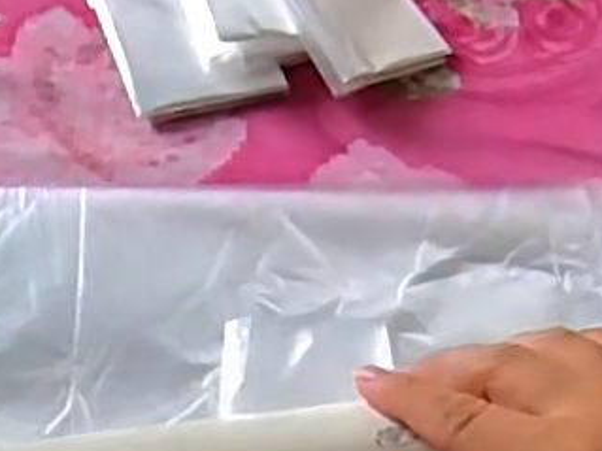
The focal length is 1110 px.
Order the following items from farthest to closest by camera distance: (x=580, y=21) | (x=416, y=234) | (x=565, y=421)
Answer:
(x=580, y=21) > (x=416, y=234) > (x=565, y=421)

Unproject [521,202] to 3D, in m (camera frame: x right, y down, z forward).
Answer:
(0.085, -0.009, 0.427)

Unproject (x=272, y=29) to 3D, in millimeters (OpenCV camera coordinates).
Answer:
(-11, -80, 452)

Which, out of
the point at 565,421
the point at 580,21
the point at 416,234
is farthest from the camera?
the point at 580,21

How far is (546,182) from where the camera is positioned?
44.1 centimetres

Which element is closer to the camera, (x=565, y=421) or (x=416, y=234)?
(x=565, y=421)

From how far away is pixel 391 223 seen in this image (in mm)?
417

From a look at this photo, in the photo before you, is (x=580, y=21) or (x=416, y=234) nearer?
(x=416, y=234)

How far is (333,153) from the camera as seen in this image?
444 millimetres

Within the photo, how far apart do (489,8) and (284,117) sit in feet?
0.38

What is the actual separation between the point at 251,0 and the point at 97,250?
0.13m

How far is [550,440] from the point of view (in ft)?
0.97

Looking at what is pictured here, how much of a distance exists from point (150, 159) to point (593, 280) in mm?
175

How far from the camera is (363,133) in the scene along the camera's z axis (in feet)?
1.48

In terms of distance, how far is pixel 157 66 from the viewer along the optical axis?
44.7cm

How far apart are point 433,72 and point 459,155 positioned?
0.04 meters

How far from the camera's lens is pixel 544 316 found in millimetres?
405

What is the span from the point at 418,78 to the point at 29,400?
21.0cm

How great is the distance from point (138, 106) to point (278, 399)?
141mm

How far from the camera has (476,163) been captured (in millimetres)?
446

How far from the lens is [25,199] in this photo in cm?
40.7

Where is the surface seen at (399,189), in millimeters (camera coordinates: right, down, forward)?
(38, -14, 430)
